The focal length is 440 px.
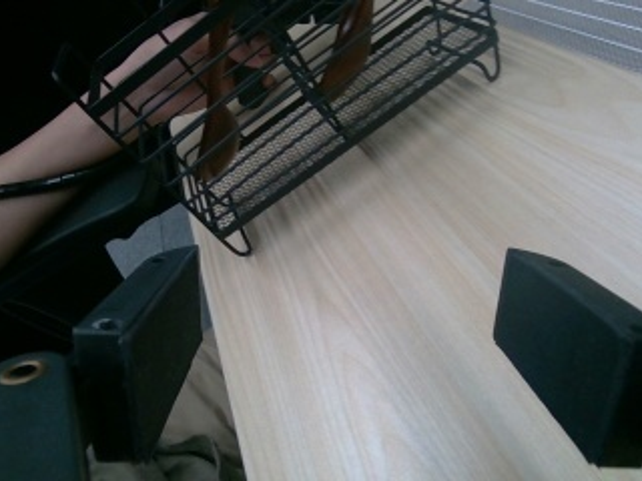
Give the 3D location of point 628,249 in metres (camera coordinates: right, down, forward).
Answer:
(0.123, 0.004, 0.178)

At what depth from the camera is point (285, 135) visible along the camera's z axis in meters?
0.34

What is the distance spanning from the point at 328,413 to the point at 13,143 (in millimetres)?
1165

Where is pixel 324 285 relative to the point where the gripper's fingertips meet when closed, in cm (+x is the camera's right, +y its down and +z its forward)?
(-0.4, 1.9, 13.1)

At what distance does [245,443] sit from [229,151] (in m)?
0.17

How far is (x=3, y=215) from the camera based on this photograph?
1.138 ft

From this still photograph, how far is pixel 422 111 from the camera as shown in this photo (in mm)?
289

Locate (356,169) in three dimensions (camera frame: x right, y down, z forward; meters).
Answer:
(0.023, -0.047, 0.288)

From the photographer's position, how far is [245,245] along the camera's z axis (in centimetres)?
29.6

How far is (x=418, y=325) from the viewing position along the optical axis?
7.97 inches

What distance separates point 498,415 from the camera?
6.53 inches

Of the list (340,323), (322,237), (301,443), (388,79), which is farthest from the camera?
(388,79)

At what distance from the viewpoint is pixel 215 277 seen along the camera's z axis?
11.56 inches

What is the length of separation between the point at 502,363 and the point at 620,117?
13.6 centimetres

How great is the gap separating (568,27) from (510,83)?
0.05 m

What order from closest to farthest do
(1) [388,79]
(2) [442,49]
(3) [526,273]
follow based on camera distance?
(3) [526,273]
(2) [442,49]
(1) [388,79]

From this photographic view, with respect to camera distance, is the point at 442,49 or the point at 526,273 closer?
the point at 526,273

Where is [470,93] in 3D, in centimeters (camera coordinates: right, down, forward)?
(9.4, -9.3, 27.6)

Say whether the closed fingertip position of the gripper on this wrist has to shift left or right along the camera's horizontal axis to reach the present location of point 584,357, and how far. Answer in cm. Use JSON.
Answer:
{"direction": "right", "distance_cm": 3.9}

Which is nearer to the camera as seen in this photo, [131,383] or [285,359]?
[131,383]

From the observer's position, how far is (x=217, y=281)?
0.29 meters

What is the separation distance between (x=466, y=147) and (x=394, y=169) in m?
0.04

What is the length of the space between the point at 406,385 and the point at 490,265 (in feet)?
0.22

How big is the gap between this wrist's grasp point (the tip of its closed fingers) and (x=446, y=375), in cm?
9.9

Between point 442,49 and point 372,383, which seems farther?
point 442,49

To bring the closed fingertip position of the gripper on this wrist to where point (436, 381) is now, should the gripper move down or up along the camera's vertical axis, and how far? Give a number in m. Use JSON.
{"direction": "down", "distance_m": 0.053}

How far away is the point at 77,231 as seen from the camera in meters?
0.35
